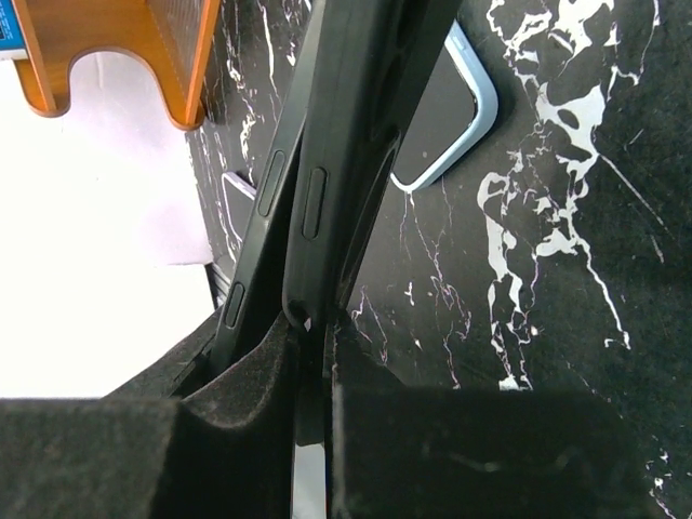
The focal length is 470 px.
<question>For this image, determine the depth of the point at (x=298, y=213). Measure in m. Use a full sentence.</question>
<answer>From where the picture was taken, the point at (x=298, y=213) is about 0.107 meters away.</answer>
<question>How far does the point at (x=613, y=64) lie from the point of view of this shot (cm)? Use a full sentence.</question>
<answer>Looking through the camera, the point at (x=613, y=64) is about 15.3 centimeters away.</answer>
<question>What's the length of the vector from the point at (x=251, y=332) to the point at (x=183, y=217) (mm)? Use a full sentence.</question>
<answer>In the real scene, the point at (x=251, y=332) and the point at (x=183, y=217) are separated by 640 millimeters, point to point.</answer>
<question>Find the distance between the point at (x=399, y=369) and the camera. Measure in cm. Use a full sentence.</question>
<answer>In camera coordinates, the point at (x=399, y=369) has a depth of 33.3 centimeters.</answer>
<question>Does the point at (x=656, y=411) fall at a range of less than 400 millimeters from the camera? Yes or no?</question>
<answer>Yes.</answer>
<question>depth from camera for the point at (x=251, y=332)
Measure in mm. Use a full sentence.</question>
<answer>The point at (x=251, y=332) sits 137 millimeters from the camera.</answer>
